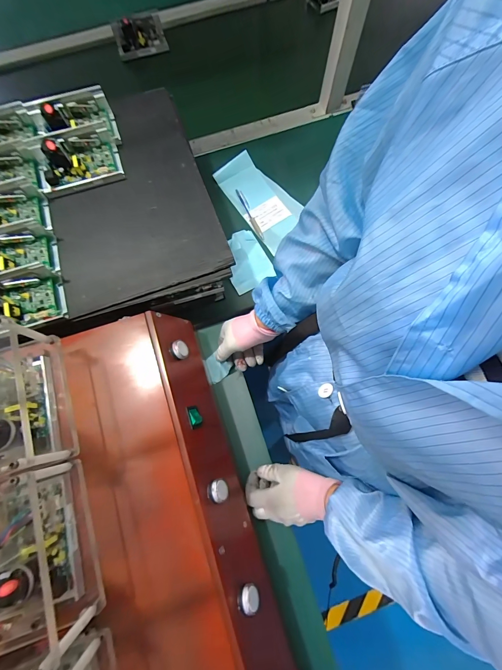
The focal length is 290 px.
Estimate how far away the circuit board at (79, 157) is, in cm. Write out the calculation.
Opposite edges: (38, 167), (118, 148)
Real size across the line of sight ≈ 13.5 cm
Size in pixels = sqrt((118 - 38)^2 + (167 - 148)^2) = 82 px
Depth = focal length * real size / size in pixels = 290 * 13.5 / 82 = 47.7 cm
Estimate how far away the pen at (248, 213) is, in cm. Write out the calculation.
Opposite edges: (236, 189), (262, 240)
Real size across the line of sight ≈ 12.5 cm
Size in pixels = sqrt((262 - 236)^2 + (240 - 189)^2) = 57 px
Depth = focal length * real size / size in pixels = 290 * 12.5 / 57 = 63.6 cm
